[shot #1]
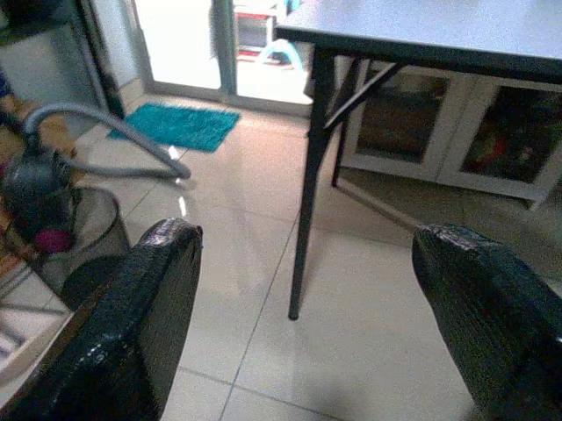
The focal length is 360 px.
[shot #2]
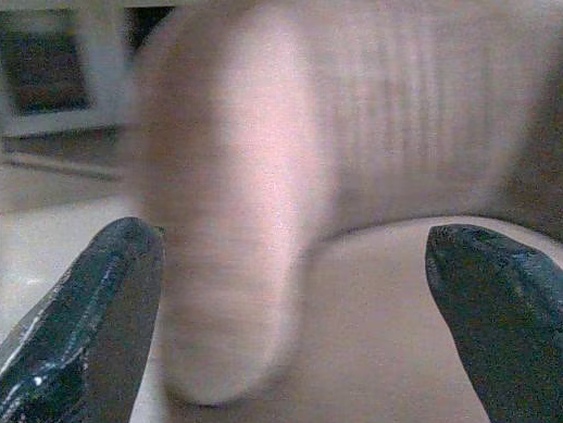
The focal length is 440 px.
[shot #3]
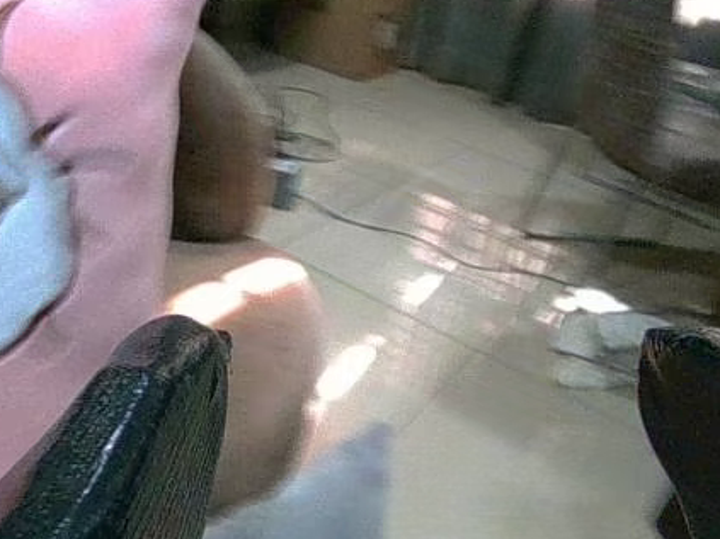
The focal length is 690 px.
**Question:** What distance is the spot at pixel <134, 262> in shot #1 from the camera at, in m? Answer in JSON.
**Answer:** {"answer_m": 0.073}

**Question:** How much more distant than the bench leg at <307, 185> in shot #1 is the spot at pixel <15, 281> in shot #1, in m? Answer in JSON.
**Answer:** {"answer_m": 0.294}

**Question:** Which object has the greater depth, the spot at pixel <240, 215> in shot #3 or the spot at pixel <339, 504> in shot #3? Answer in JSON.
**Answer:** {"answer": "spot at pixel <240, 215> in shot #3"}

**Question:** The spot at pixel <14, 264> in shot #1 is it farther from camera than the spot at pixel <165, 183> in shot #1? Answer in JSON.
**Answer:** {"answer": false}

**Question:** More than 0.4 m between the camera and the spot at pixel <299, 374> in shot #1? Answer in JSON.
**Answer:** {"answer": true}

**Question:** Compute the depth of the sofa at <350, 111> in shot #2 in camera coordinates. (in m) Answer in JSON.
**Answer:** {"answer_m": 0.558}

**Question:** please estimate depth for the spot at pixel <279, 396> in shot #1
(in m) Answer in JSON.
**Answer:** {"answer_m": 0.782}

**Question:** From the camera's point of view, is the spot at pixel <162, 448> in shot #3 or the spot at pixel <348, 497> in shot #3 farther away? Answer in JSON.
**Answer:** {"answer": "spot at pixel <348, 497> in shot #3"}

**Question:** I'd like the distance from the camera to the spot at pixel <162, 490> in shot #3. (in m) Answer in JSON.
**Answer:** {"answer_m": 0.071}

